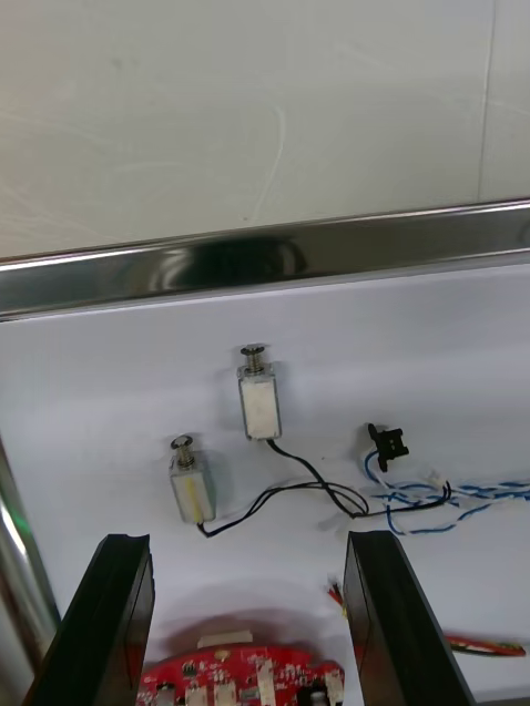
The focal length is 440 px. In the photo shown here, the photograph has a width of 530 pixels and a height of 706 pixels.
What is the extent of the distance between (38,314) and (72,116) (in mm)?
53

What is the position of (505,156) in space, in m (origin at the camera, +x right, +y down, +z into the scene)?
(0.067, -0.055, 0.120)

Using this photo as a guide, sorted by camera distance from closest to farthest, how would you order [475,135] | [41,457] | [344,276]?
[344,276] < [475,135] < [41,457]

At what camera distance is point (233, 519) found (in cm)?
15.6

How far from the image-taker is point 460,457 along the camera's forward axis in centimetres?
15.5

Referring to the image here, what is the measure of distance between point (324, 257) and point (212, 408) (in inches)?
2.59

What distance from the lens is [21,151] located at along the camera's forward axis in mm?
108

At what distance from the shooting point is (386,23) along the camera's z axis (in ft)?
0.347

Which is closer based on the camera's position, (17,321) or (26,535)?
(17,321)

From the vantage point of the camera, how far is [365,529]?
0.164 meters

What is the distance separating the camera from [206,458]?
14.5 cm

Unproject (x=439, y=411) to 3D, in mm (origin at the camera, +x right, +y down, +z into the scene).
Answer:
(58, 20, 147)

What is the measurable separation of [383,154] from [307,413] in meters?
0.080

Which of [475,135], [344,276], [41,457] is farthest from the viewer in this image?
[41,457]

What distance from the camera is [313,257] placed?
0.094 m

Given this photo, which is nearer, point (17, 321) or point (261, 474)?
point (17, 321)

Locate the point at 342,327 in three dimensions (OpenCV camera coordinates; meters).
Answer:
(0.023, -0.008, 0.133)

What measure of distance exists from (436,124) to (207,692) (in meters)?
0.211

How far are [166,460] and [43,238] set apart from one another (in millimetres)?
78

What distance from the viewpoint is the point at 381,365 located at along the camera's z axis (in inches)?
5.45

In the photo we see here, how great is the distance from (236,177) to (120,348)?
0.194ft

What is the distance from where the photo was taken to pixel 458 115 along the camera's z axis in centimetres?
11.5

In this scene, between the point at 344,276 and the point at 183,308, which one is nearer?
the point at 344,276
